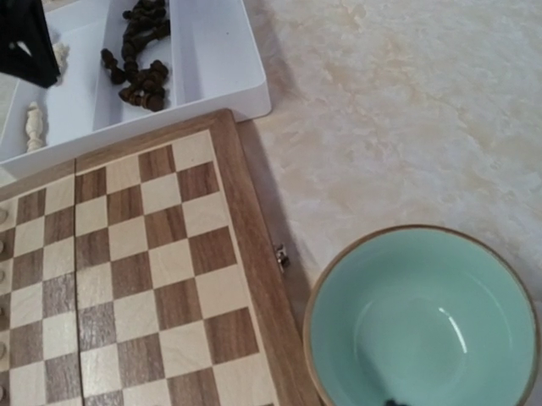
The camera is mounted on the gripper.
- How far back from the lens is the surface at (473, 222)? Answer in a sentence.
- The surface at (473, 222) appears at a camera distance of 294 millimeters.
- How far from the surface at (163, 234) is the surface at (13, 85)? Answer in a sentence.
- Between the surface at (13, 85) and the surface at (163, 234), the distance is 360 millimeters.
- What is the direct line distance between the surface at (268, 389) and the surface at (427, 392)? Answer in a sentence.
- The surface at (268, 389) and the surface at (427, 392) are 88 millimeters apart.
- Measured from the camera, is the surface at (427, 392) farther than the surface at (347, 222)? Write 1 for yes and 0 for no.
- 0
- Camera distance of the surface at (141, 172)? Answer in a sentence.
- The surface at (141, 172) appears at a camera distance of 339 millimeters.
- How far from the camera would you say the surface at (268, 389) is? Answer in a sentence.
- In this image, the depth of the surface at (268, 389) is roughly 236 millimeters.
